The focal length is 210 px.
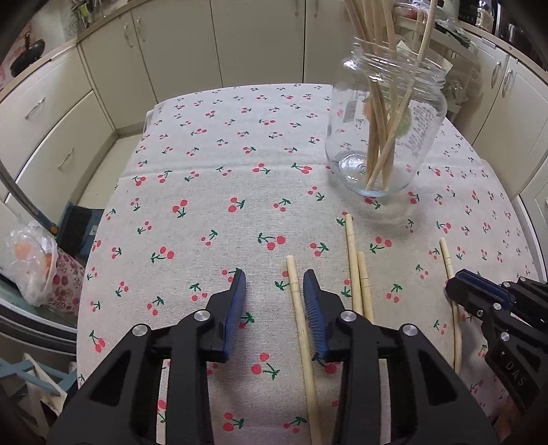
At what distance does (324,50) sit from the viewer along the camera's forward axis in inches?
25.60

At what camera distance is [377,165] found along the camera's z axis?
14.1 cm

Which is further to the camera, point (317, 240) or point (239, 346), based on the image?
point (317, 240)

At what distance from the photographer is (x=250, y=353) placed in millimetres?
105

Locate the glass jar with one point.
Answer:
(385,136)

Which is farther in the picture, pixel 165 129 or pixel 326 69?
pixel 326 69

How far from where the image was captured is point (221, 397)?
88 millimetres

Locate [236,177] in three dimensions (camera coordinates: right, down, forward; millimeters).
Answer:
(-31, -39, 178)

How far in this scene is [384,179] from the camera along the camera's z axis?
0.150 m

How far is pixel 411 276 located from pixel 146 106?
4.164 ft

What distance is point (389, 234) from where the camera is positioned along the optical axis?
0.146 metres

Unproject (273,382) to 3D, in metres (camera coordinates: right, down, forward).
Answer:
(0.000, 0.091, 0.095)

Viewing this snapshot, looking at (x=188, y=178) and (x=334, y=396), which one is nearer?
(x=334, y=396)

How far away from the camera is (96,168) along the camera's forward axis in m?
0.857

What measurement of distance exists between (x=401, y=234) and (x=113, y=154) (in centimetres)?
134.9

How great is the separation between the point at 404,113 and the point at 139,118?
129.7 cm

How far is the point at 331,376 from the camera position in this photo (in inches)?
3.76

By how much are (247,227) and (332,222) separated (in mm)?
63
